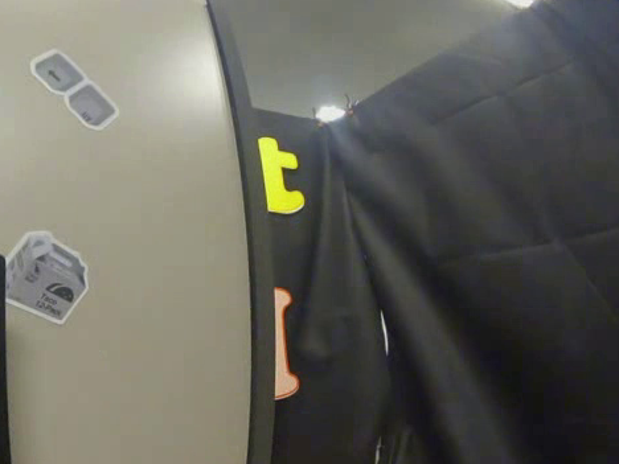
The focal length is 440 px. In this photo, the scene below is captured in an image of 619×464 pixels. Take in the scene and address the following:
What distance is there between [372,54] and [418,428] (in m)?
1.43

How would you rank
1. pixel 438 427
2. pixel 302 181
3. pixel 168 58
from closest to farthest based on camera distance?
pixel 168 58 < pixel 438 427 < pixel 302 181

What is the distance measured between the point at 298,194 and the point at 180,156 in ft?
3.69

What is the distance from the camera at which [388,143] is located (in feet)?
4.30

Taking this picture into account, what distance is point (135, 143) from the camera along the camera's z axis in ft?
0.96

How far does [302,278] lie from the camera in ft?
4.34

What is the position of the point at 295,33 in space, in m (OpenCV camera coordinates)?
(0.044, -0.835, 1.464)

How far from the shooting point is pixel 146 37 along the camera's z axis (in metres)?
0.33

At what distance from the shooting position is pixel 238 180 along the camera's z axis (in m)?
0.34

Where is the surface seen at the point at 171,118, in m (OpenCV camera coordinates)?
(-0.101, -0.105, 0.317)

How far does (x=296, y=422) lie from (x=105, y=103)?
3.710 ft

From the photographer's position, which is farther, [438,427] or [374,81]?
[374,81]

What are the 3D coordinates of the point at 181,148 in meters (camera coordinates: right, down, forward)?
(-0.093, -0.074, 0.314)

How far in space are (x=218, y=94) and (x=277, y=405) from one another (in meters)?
1.05

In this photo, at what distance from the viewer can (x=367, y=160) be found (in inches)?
55.37

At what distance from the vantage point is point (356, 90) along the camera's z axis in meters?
1.57

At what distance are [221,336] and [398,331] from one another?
1000 mm

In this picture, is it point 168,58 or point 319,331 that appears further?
point 319,331

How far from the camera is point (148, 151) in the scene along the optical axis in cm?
29.6

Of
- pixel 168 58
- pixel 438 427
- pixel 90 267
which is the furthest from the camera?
pixel 438 427

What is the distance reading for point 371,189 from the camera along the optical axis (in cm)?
137.6

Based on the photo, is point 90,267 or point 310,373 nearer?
point 90,267

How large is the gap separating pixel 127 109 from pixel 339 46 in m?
1.45
